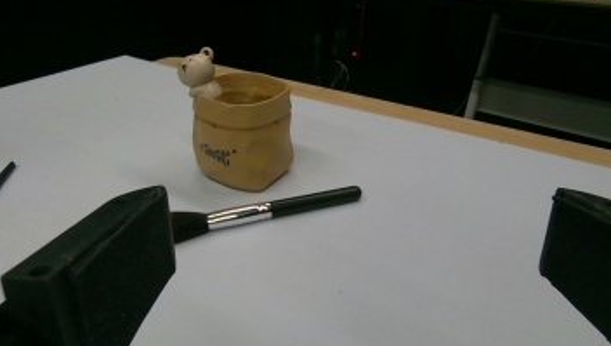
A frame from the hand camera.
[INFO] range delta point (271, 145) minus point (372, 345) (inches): 4.1
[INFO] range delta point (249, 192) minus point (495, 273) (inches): 3.2
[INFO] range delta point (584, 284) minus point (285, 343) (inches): -4.7
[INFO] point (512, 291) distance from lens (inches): 8.6
